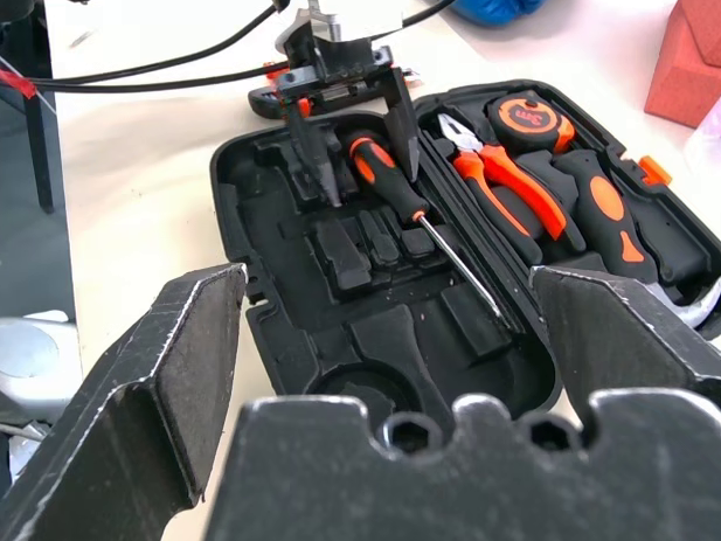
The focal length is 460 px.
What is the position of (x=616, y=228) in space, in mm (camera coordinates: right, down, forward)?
(166, -27, 300)

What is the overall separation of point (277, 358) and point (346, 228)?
0.10 metres

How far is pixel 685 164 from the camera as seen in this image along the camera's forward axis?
0.39 m

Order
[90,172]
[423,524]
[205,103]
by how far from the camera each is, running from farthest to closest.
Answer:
[205,103], [90,172], [423,524]

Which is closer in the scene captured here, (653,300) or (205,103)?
(653,300)

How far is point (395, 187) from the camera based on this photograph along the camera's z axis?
0.32 m

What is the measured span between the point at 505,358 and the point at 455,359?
3.0 cm

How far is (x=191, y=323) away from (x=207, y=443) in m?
0.02

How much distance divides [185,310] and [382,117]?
296mm

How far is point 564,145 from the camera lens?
0.36 metres

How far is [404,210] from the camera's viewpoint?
1.007 feet

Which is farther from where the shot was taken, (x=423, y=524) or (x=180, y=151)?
(x=180, y=151)

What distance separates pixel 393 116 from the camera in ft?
1.04

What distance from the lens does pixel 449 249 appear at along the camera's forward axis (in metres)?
0.29

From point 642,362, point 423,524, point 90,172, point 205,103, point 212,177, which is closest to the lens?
point 423,524

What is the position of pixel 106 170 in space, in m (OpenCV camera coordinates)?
(-0.189, -0.075, 0.344)

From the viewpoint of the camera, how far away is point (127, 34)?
1.473 ft

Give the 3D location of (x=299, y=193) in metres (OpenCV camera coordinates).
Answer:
(-0.041, -0.052, 0.313)

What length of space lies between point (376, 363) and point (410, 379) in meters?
0.02

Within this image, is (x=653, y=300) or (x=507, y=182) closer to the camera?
(x=653, y=300)

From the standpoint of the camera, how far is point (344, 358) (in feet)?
0.82

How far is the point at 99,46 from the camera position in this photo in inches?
17.10

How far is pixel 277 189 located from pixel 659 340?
289mm
